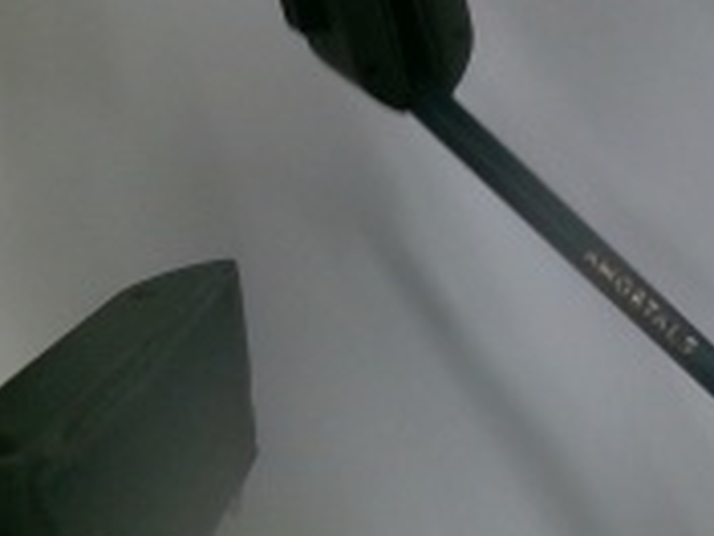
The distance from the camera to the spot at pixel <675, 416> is 18 cm.
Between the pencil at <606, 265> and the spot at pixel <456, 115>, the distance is 4 cm.
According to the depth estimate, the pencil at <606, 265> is 13 cm from the camera.
